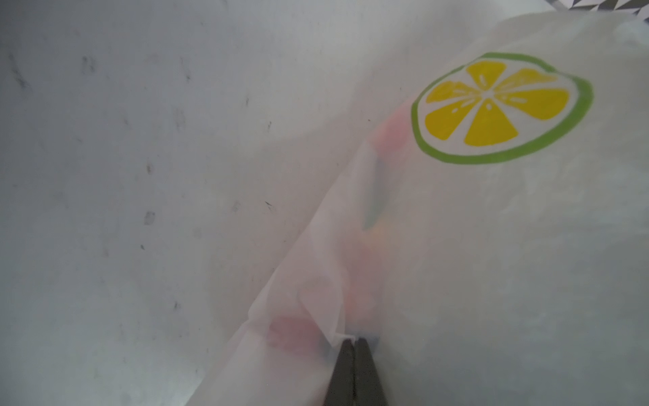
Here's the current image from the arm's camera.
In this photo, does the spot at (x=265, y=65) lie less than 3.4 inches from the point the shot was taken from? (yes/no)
no
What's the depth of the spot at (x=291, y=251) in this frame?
Close to 5.4 inches.
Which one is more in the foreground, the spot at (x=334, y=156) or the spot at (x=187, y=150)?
The spot at (x=187, y=150) is closest.
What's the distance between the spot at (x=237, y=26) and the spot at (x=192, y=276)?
~5.1 inches
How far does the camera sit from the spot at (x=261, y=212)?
Somewhere near 5.2 inches.
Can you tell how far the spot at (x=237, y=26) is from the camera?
I'd estimate 4.9 inches.
